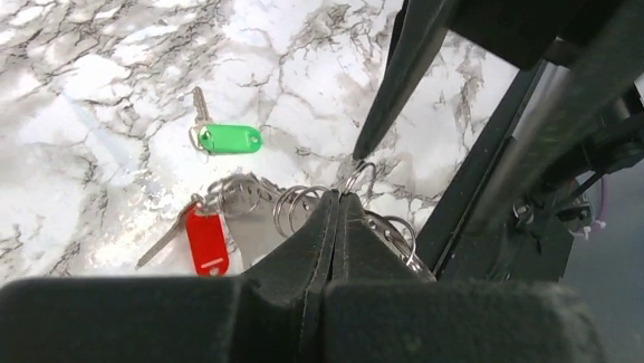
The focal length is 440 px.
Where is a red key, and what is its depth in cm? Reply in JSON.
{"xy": [204, 229], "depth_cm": 28.7}
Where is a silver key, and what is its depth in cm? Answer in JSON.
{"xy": [180, 226], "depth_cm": 28.5}
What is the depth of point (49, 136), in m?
0.267
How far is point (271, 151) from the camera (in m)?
0.347
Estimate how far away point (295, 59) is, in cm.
40.5
